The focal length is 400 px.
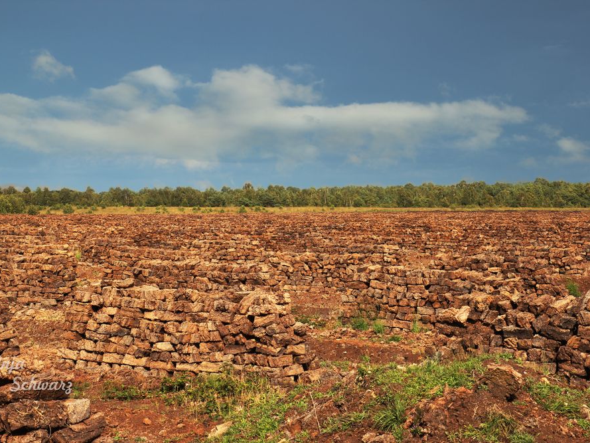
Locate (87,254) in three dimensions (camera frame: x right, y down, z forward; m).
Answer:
(-13.30, 2.10, 25.30)

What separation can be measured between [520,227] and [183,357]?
41.0m

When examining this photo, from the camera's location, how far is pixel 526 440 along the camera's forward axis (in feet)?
16.9

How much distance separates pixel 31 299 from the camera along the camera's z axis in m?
15.5

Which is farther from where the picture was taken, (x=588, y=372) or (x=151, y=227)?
(x=151, y=227)

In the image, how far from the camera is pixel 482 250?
2561 centimetres

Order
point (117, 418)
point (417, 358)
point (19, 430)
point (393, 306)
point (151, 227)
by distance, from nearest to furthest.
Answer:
point (19, 430), point (117, 418), point (417, 358), point (393, 306), point (151, 227)

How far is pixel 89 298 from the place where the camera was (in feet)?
32.8

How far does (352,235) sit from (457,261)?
15.0m

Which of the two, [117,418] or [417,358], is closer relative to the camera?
[117,418]

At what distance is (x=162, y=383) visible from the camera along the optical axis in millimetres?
8414

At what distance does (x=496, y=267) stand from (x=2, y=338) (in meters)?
19.6

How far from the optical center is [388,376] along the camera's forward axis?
7345 millimetres

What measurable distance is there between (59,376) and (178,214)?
6794 cm

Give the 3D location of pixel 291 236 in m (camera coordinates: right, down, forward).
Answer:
(-0.34, 1.28, 33.16)

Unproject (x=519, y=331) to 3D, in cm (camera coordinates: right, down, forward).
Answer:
(522, 255, 938)

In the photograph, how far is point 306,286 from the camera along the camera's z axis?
1920cm

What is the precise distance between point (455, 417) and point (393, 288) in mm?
9169

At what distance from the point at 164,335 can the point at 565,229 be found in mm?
40984

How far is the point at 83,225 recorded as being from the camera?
45053 mm

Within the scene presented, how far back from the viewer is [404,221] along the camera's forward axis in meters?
52.8

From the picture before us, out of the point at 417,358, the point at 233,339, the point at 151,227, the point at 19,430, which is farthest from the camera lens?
the point at 151,227
